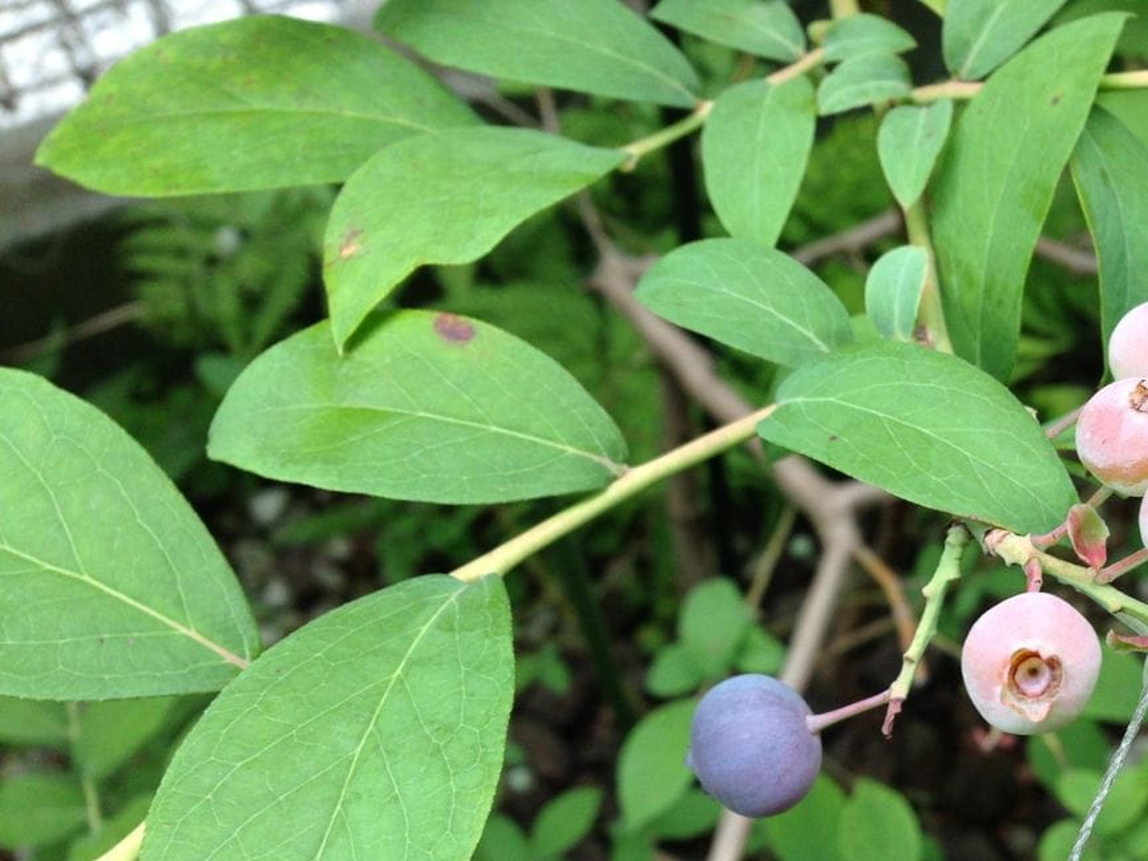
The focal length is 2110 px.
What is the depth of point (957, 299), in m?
0.218
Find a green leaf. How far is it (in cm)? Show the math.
Position in the image: (245, 109)
Endpoints: (47, 137), (441, 87)
Span in pixels = √((441 - 47)² + (137 - 87)²) = 397 px
True span ≈ 4.3 cm
Depth = focal length × true span / span in pixels = 2110 × 4.3 / 397 = 22.9 cm
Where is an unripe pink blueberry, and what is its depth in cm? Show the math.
Position in the image: (1030, 663)
Endpoints: (991, 724), (1067, 603)
Span in pixels = √((1067 - 991)² + (724 - 603)²) = 143 px
True span ≈ 1.2 cm
Depth = focal length × true span / span in pixels = 2110 × 1.2 / 143 = 17.7 cm
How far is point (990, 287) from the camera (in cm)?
21.5
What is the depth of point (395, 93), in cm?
23.4
